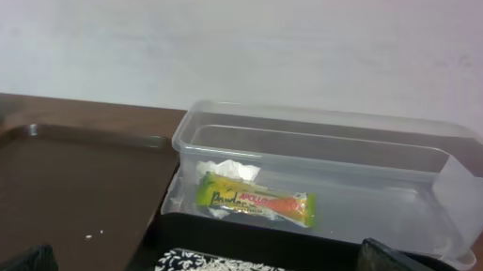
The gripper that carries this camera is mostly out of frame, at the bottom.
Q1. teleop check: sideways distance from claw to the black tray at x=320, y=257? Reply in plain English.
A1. Measured sideways from the fingers, the position of the black tray at x=320, y=257 is 4.3 in right.

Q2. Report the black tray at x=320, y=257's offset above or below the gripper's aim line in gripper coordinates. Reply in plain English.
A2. The gripper's vertical error to the black tray at x=320, y=257, expressed in its own frame, is 5.0 in down.

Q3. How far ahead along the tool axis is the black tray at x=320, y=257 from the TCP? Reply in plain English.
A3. To be level with the black tray at x=320, y=257, the gripper must still advance 5.6 in.

